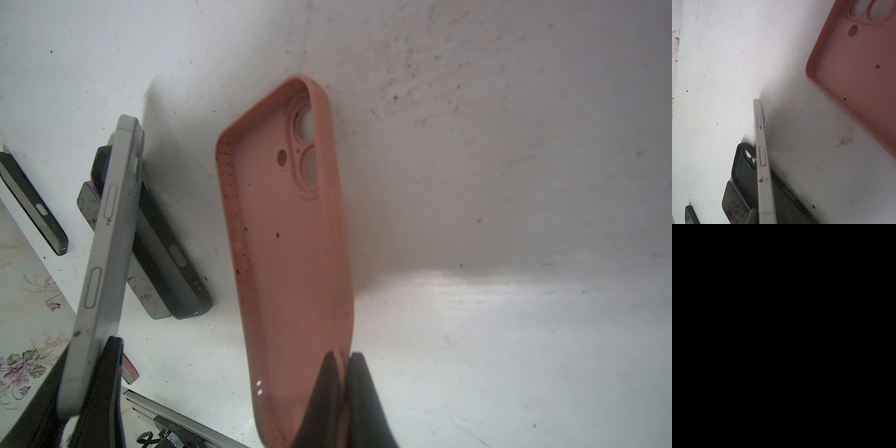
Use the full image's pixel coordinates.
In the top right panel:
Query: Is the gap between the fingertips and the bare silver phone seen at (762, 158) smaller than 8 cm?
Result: Yes
